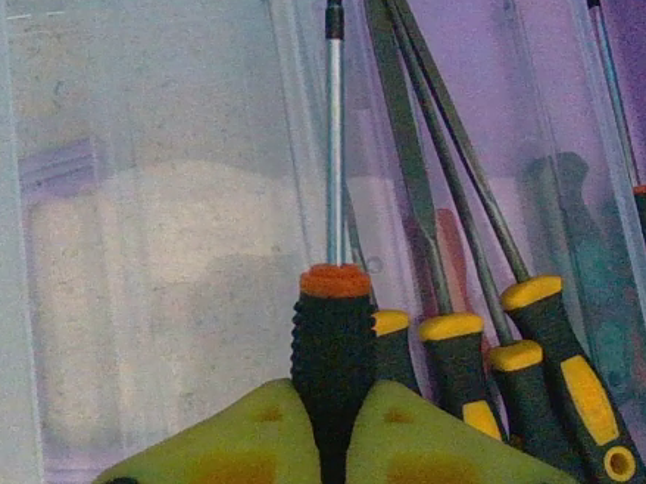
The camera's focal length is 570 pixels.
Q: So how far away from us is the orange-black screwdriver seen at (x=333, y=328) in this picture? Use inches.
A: 3.4 inches
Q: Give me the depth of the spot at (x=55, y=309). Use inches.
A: 8.5 inches
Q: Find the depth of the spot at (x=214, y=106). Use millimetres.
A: 233 millimetres
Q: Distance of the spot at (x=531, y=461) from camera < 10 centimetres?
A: yes
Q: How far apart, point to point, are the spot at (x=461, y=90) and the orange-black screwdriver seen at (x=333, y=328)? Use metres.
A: 0.190 metres
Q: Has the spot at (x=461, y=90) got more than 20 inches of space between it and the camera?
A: no
